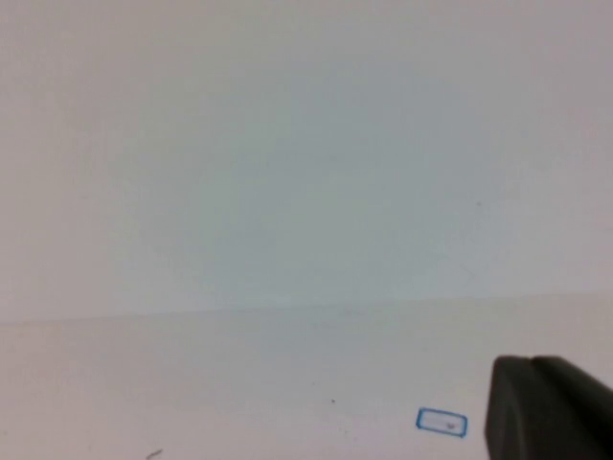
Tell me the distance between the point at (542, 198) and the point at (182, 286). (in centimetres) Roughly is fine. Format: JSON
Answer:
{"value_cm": 36}
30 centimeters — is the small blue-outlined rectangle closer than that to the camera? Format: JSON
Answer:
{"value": false}
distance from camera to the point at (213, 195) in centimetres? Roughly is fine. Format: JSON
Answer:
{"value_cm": 55}
